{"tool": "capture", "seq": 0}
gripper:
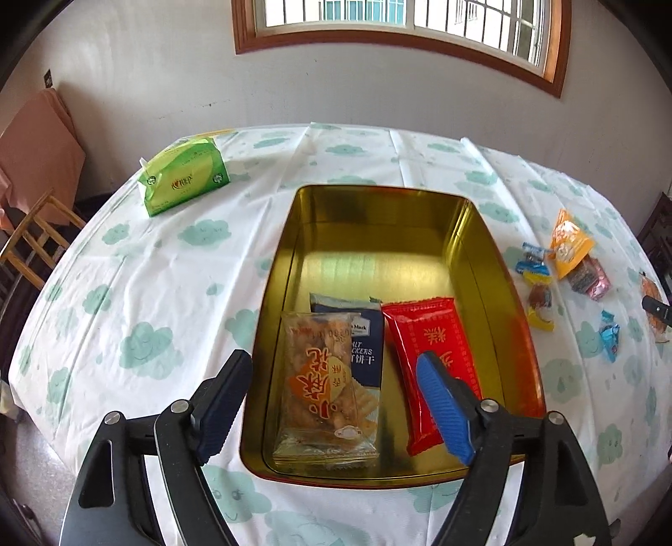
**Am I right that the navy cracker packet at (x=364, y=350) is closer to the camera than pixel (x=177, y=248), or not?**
yes

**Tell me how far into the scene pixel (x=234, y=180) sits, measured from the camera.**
33.7 centimeters

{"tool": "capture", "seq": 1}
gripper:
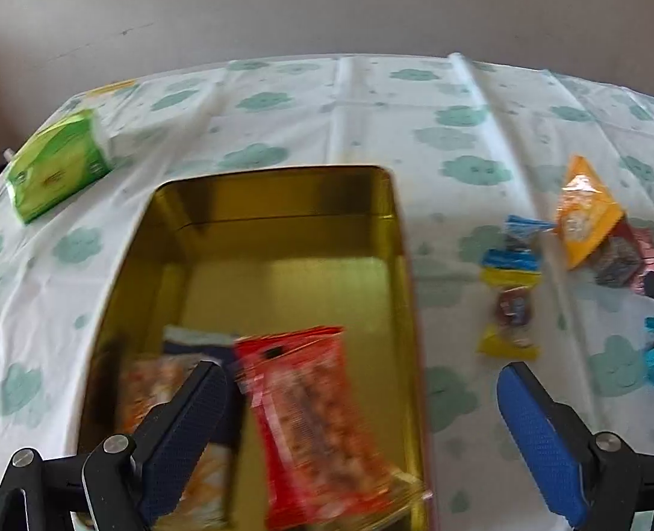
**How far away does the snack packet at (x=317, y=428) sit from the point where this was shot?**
16.0 centimeters

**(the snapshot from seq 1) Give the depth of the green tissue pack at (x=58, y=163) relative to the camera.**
31.8 centimeters

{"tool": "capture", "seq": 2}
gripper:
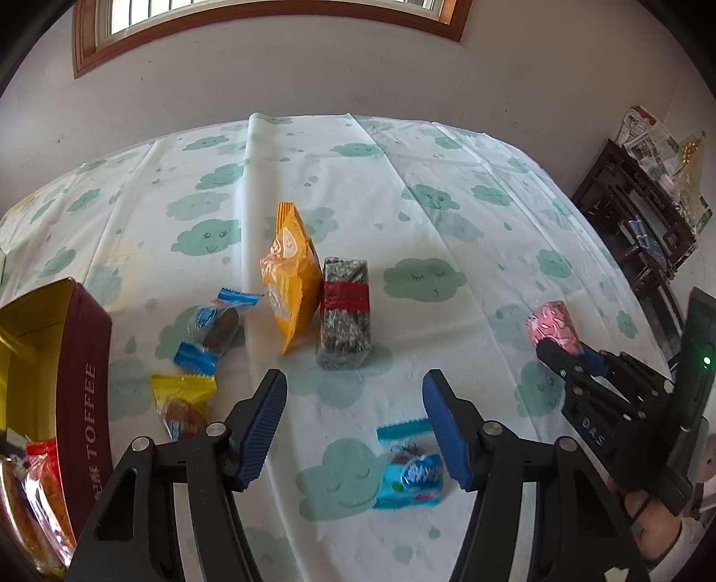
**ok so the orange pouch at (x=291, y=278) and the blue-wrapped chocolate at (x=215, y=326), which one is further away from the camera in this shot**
the blue-wrapped chocolate

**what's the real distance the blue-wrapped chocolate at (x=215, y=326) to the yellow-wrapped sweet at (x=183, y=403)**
4.8 centimeters

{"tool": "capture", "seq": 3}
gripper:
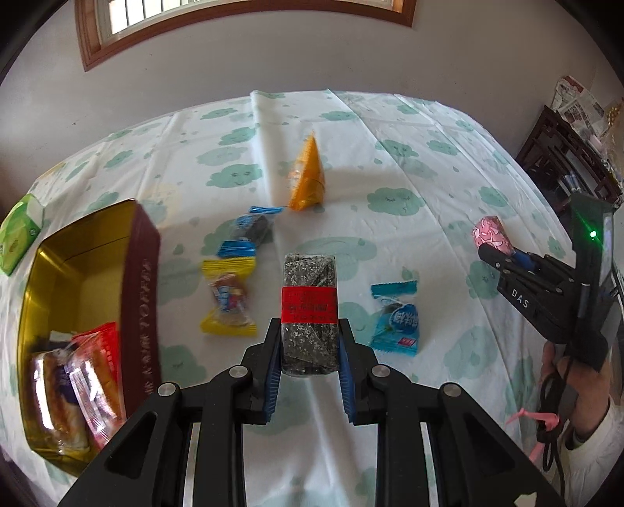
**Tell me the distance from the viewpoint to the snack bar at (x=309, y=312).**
10.8 centimeters

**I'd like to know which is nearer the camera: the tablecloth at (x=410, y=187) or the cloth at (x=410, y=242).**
the cloth

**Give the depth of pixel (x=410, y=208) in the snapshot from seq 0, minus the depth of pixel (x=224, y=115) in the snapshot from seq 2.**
-52.8 centimeters

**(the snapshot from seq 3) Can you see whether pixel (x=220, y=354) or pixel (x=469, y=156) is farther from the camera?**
pixel (x=469, y=156)

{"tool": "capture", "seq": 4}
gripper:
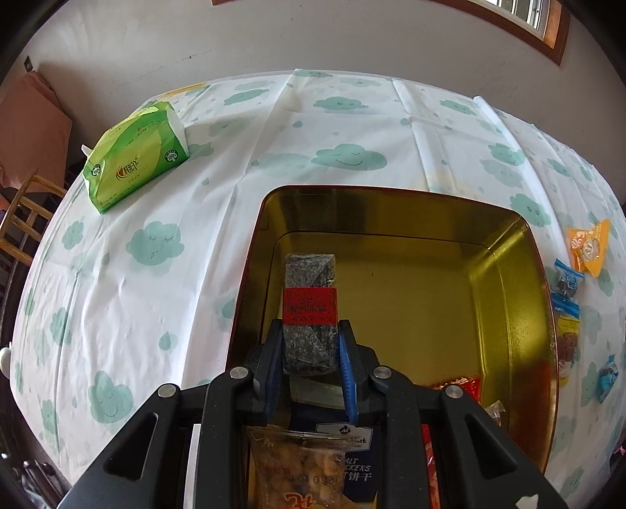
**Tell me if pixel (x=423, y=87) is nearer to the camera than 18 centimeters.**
no

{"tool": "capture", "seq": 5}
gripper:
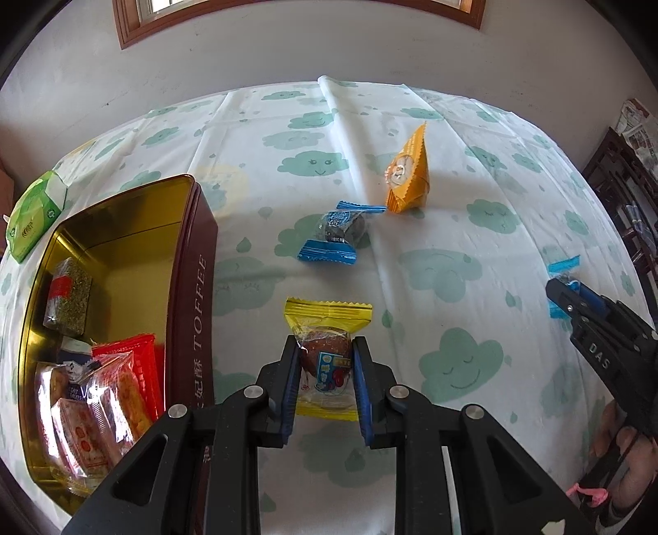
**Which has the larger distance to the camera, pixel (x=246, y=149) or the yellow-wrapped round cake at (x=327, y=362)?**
pixel (x=246, y=149)

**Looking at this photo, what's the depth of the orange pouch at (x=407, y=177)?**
16.4 centimeters

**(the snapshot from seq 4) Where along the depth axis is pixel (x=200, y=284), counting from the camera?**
16.0 centimeters

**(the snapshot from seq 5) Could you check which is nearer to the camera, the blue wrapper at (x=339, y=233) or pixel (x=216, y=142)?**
the blue wrapper at (x=339, y=233)

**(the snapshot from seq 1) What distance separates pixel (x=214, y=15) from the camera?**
97.5 centimeters

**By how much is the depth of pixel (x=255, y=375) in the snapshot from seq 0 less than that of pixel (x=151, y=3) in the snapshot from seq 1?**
80.2 centimeters

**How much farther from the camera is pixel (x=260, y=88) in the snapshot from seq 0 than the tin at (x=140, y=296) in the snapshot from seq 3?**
75.8 centimeters

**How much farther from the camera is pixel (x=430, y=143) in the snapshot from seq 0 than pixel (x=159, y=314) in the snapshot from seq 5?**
28.7 centimeters

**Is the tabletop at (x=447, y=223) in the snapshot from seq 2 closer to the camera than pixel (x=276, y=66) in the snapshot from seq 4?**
yes

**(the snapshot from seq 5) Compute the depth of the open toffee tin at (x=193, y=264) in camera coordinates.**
13.1 centimeters

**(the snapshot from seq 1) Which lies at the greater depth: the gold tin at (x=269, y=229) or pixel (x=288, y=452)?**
the gold tin at (x=269, y=229)

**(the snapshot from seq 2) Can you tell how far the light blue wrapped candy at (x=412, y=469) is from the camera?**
11.5 centimeters

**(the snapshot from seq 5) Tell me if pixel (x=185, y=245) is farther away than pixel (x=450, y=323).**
no

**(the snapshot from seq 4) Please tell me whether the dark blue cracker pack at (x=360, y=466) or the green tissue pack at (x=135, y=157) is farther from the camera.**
the green tissue pack

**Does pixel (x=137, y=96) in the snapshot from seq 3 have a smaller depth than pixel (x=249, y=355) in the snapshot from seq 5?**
no

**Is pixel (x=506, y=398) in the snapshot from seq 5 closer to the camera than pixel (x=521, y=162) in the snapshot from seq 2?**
yes

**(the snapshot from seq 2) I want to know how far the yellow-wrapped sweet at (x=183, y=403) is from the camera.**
11.7 centimeters

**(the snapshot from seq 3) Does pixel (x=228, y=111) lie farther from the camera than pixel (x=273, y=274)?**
yes

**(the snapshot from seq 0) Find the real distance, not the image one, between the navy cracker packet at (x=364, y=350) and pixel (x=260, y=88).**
126.0 centimeters

